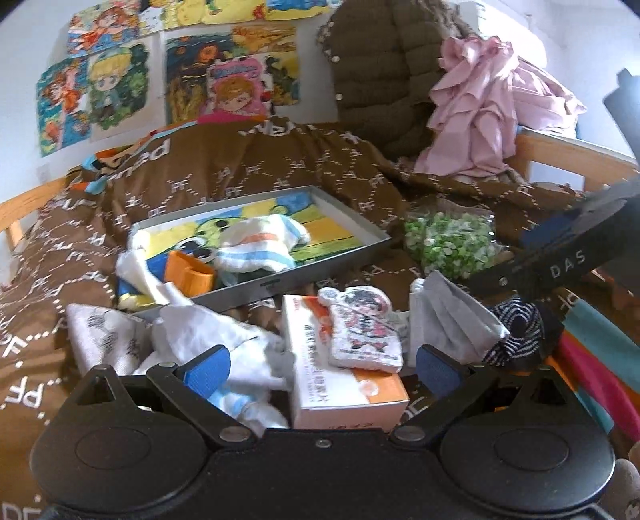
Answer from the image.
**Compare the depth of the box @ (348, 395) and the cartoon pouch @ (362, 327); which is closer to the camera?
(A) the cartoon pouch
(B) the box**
(B)

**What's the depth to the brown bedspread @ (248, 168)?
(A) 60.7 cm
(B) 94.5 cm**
(A)

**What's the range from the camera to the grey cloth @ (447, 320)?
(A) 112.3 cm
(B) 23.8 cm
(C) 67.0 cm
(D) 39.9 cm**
(B)

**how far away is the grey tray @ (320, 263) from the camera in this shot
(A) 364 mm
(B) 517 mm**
(A)

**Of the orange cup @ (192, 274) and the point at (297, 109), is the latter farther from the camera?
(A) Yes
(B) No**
(A)

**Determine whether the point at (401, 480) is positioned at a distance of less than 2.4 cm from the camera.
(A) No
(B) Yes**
(A)

